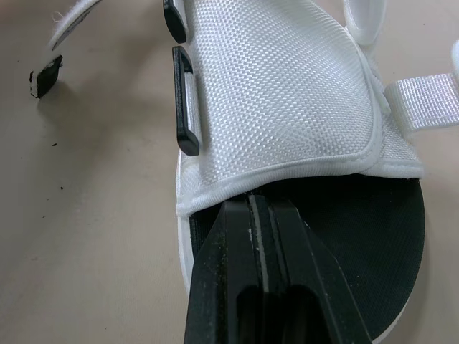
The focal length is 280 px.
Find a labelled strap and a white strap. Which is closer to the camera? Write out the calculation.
Labelled strap: pixel (424, 103), depth ≈ 11.6 cm
White strap: pixel (363, 14), depth ≈ 15.0 cm
Depths: 11.6 < 15.0
Closer: labelled strap
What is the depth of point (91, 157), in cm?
14.5
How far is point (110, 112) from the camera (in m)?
0.163
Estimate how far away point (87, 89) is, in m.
0.170
